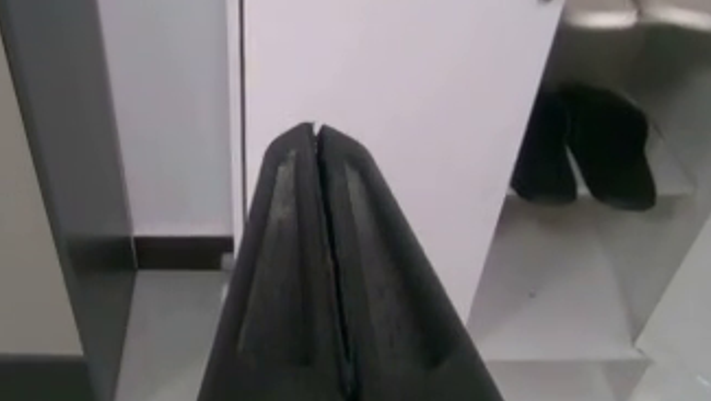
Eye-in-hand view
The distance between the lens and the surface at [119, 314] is 94 cm.
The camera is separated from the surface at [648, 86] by 89 cm.
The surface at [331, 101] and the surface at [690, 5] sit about 32 cm from each other.
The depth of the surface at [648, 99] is 89 cm.
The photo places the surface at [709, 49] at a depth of 78 cm.
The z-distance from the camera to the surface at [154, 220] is 102 cm.
